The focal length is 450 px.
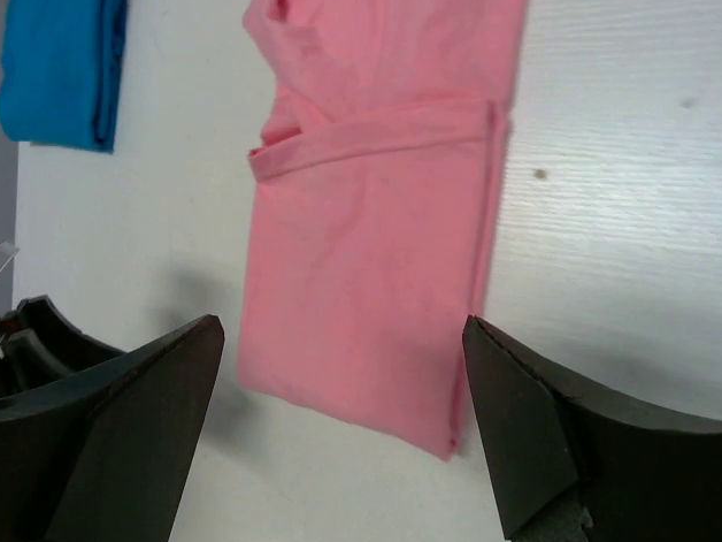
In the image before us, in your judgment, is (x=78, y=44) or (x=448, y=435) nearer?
(x=448, y=435)

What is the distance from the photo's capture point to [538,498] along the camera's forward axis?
0.089 m

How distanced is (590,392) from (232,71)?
392 millimetres

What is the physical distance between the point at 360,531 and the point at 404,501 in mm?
48

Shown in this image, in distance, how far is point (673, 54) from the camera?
0.219 meters

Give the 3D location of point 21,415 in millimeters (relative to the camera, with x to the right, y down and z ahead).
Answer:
(-51, 22, 67)

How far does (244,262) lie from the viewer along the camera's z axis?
1.261 ft

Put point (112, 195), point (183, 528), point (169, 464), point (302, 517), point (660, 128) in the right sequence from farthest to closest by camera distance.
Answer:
point (112, 195) > point (183, 528) > point (302, 517) > point (660, 128) > point (169, 464)

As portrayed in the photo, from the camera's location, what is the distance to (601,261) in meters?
0.237

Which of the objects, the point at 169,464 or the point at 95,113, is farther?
the point at 95,113

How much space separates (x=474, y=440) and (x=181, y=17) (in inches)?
17.58

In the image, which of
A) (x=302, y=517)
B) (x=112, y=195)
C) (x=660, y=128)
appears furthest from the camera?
(x=112, y=195)

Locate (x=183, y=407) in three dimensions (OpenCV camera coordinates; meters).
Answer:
(-0.047, 0.036, 0.118)

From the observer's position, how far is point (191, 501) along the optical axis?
430 millimetres

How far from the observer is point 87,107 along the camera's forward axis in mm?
469

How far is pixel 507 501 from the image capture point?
0.107 meters

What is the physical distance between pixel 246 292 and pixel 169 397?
0.871 feet

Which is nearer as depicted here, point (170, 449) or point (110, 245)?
point (170, 449)

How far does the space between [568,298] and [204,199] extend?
0.316 meters

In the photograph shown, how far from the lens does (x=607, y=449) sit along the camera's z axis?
6.4 centimetres

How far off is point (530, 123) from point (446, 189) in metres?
0.060

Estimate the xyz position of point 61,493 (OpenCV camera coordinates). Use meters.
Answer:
(-0.047, 0.035, 0.070)

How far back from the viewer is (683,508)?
5.4 cm
